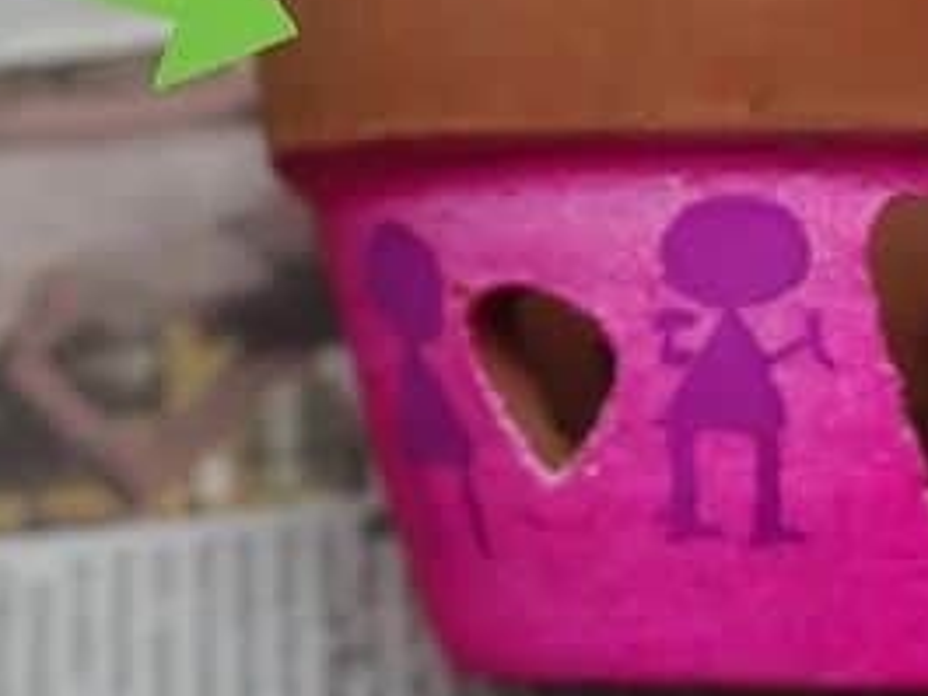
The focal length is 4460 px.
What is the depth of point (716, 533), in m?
0.470
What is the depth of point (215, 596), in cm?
56.2
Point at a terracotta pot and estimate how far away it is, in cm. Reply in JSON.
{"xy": [796, 166], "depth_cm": 45.8}
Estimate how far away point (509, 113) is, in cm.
46.0
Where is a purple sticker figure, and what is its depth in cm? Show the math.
Location: (730, 351)
Opposite edges: (719, 533), (737, 197)
Apparent size = √((737 - 719)² + (533 - 197)²) = 336 px
Physical size ≈ 3.5 cm
Depth = focal length · physical size / apparent size = 4460 · 3.5 / 336 = 46.5 cm
